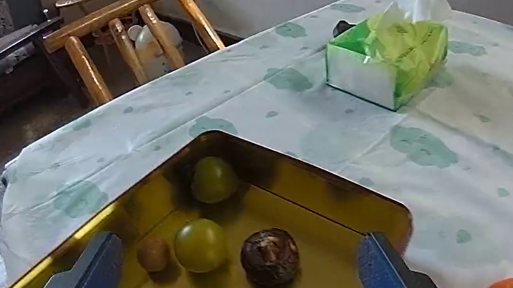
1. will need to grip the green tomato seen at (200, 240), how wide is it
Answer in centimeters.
Width-wise, the green tomato seen at (200, 240) comes in at 3.4 cm.
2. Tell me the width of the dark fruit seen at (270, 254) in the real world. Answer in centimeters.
Measured across, the dark fruit seen at (270, 254) comes to 3.6 cm.
